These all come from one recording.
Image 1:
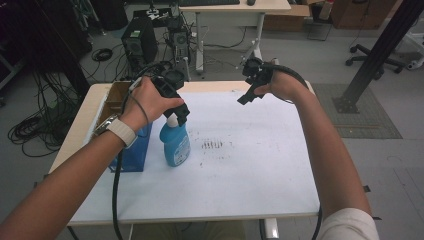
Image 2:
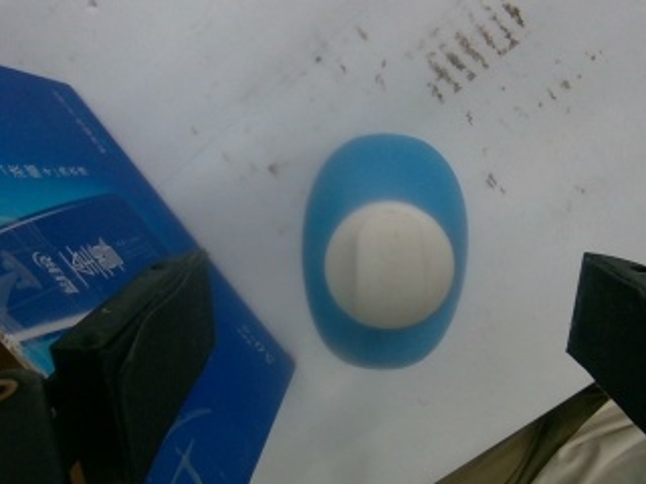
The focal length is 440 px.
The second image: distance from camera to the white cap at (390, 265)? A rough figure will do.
About 0.11 meters
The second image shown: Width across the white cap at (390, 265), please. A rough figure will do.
About 0.03 meters
